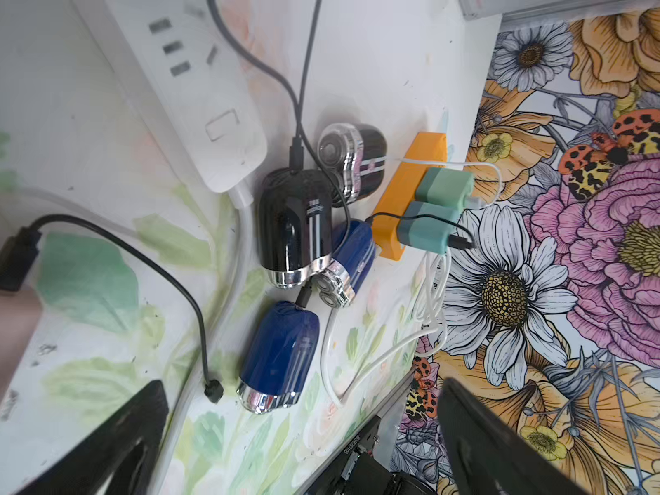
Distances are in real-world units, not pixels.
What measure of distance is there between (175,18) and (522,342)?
71.3cm

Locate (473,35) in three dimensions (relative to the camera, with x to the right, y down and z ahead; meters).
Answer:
(0.216, -0.304, 0.437)

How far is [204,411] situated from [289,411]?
0.109m

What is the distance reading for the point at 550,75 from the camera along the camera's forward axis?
1.837 feet

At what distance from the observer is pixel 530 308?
589 mm

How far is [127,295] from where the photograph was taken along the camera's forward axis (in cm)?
12.3

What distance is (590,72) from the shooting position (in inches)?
20.90

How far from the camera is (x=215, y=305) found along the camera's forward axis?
167mm

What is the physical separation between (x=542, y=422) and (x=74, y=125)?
0.785 metres

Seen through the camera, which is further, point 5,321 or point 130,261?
point 130,261

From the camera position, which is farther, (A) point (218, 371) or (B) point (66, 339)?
(A) point (218, 371)

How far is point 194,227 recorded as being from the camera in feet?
0.466

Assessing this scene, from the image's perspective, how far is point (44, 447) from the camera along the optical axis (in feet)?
0.362

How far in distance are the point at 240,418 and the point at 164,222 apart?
0.524 ft

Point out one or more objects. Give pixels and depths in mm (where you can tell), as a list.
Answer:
- blue shaver (282, 356): 190 mm
- orange socket block (406, 189): 312 mm
- loose cable plug (213, 392)
- white power strip (192, 86): 102 mm
- black shaver (294, 227): 168 mm

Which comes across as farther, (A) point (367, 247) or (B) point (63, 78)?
(A) point (367, 247)

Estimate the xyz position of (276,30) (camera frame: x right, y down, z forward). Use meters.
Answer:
(-0.031, -0.117, 0.154)

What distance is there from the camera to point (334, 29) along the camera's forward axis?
193mm
